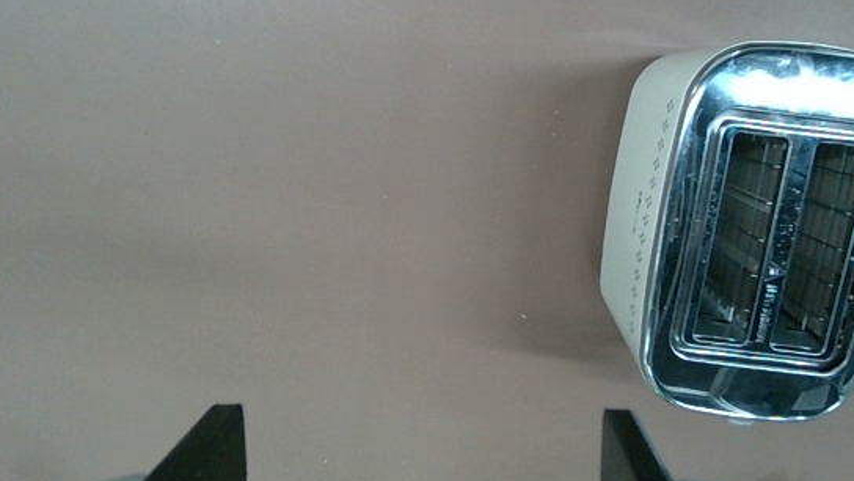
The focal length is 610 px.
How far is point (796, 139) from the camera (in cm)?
37.2
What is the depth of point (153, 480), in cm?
11.6
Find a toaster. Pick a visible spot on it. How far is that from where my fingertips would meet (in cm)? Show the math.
Where the fingertips would meet: pixel (428, 422), depth ≈ 16.4 cm
Toaster: pixel (766, 165), depth ≈ 40.1 cm
Forward = object depth - fingertip depth = 40.1 - 16.4 = 23.7 cm
Right of the fingertips ≈ 20.8 cm
Down from the fingertips ≈ -8.3 cm
Distance = √(forward² + right² + down²) = √(23.7² + 20.8² + (-8.3)²) = 32.6 cm
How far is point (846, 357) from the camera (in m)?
0.397
